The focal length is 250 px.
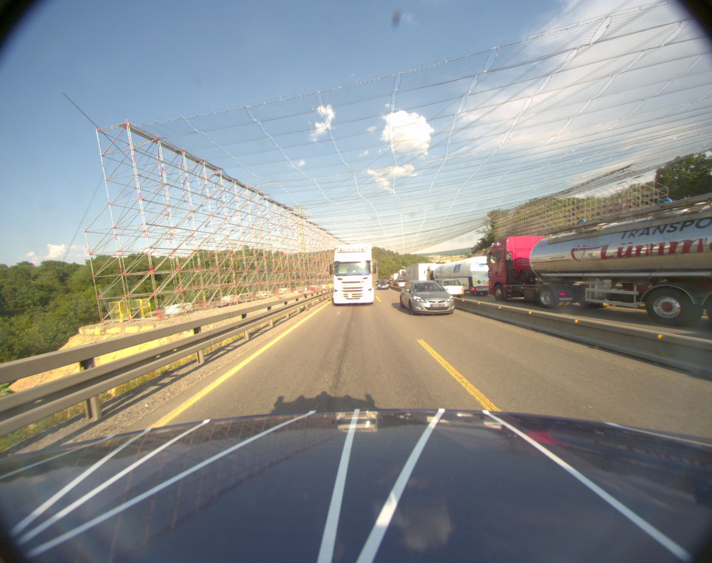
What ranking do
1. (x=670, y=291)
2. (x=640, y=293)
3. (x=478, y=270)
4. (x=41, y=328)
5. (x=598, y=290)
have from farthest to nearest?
1. (x=41, y=328)
2. (x=478, y=270)
3. (x=598, y=290)
4. (x=640, y=293)
5. (x=670, y=291)

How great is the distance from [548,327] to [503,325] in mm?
1907

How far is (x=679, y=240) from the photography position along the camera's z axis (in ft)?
22.1

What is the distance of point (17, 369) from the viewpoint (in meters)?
33.9

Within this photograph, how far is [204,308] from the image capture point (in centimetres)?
2865

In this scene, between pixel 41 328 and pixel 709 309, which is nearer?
pixel 709 309

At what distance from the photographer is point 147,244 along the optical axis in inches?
949

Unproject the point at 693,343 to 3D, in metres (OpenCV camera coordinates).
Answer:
(7.62, 1.33, 5.66)

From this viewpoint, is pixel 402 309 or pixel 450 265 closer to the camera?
pixel 402 309

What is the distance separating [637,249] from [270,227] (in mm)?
40801

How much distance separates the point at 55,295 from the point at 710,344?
370 feet

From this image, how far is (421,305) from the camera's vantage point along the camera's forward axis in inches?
426

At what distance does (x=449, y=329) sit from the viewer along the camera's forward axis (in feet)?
25.9

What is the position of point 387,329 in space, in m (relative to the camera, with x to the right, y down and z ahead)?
(1.00, 1.48, 8.29)

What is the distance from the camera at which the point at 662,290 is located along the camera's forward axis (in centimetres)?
690

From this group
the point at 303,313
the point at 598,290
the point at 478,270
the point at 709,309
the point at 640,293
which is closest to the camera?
the point at 709,309

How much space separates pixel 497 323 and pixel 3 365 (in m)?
57.2

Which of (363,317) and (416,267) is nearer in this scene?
(363,317)

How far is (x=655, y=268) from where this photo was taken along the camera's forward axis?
737cm

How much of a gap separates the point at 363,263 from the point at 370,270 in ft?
7.84

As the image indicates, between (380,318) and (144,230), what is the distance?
2590 cm

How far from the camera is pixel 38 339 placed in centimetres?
4056

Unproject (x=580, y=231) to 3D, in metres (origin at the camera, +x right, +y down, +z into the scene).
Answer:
(9.29, -2.20, 10.40)
